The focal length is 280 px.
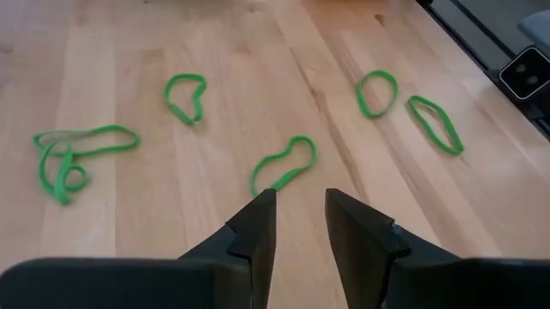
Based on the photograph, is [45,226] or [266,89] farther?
[266,89]

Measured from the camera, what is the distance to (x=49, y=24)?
30.3 cm

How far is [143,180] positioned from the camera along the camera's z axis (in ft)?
0.72

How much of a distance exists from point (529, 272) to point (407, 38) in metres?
0.40

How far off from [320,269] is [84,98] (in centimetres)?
25.5

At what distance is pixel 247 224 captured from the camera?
74 millimetres

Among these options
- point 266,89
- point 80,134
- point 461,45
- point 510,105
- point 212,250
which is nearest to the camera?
point 212,250

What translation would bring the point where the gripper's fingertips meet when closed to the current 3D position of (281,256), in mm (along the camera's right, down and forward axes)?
(-7, 52, 90)

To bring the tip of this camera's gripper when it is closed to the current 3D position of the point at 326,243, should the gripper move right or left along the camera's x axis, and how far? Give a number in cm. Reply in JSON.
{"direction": "right", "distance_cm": 2.7}

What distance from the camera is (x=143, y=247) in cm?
19.2

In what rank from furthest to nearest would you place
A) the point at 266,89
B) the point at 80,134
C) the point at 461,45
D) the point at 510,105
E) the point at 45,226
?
the point at 461,45, the point at 510,105, the point at 266,89, the point at 80,134, the point at 45,226

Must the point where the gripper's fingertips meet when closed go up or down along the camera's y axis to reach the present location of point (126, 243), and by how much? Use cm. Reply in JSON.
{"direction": "down", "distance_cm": 4.1}

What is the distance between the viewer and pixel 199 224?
205mm

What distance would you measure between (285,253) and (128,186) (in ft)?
0.43

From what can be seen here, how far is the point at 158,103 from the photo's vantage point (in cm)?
26.1

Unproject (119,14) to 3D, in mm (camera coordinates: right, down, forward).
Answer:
(-186, -170, 326)

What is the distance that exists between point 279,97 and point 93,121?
0.563 ft

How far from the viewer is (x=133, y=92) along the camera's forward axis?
26.5cm

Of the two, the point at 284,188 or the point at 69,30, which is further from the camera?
the point at 69,30

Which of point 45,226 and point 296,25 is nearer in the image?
point 45,226

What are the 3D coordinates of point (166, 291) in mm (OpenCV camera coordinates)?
(-14, 17, 35)

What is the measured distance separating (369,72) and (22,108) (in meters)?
0.34

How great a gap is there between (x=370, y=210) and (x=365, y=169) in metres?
0.17

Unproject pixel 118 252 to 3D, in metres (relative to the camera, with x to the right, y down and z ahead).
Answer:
(-0.109, 0.065, 0.188)

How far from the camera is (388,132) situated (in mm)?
273

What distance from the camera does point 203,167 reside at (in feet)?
0.76

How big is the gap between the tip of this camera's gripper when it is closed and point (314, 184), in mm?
126
